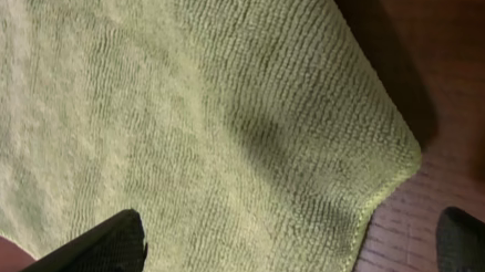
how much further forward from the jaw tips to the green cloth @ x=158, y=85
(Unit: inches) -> roughly 2.7 inches
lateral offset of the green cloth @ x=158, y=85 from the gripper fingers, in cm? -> 5.3 centimetres left
